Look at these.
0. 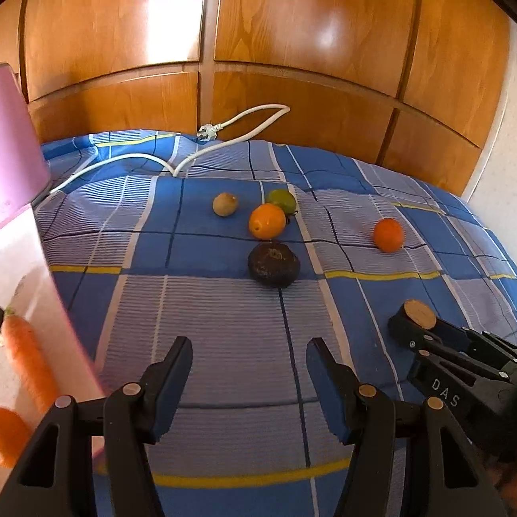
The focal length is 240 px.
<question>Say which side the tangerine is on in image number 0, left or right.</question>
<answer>right</answer>
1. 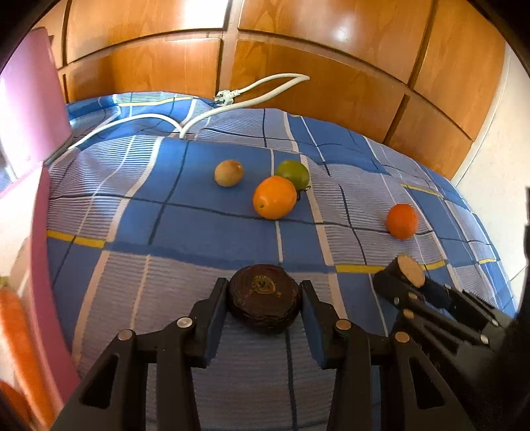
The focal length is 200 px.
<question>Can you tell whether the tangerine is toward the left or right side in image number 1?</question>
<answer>right</answer>
